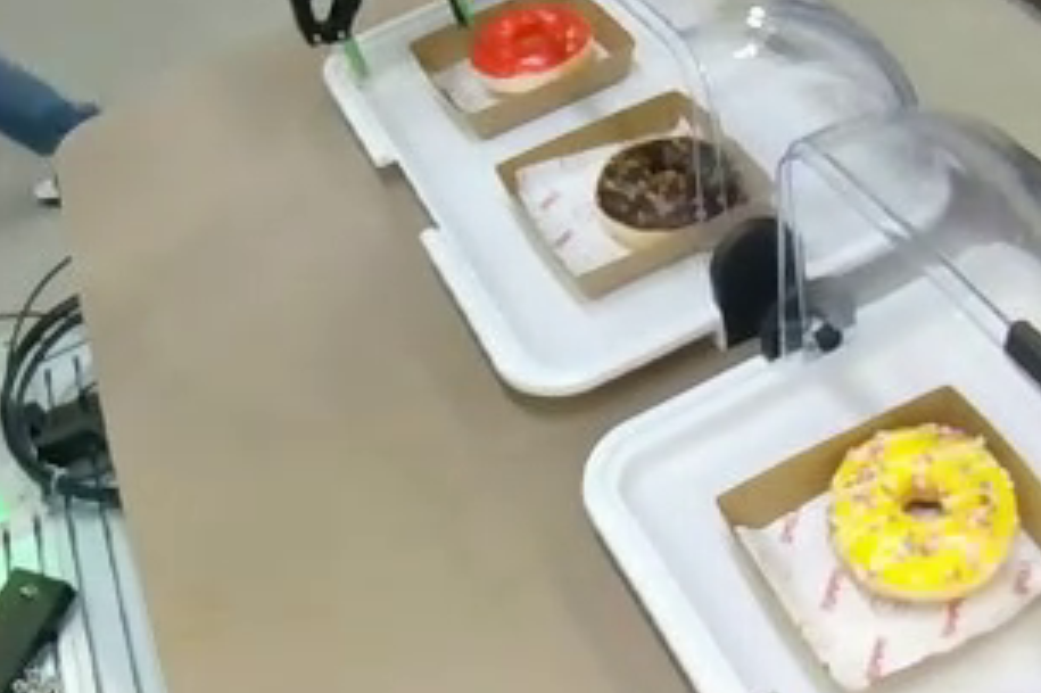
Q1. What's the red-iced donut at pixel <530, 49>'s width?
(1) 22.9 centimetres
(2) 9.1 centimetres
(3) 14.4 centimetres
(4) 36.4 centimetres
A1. 2

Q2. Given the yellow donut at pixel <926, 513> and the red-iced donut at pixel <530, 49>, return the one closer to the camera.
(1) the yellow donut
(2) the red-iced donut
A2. 1

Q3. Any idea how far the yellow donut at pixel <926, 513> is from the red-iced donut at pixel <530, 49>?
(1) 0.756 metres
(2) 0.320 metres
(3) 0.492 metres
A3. 3

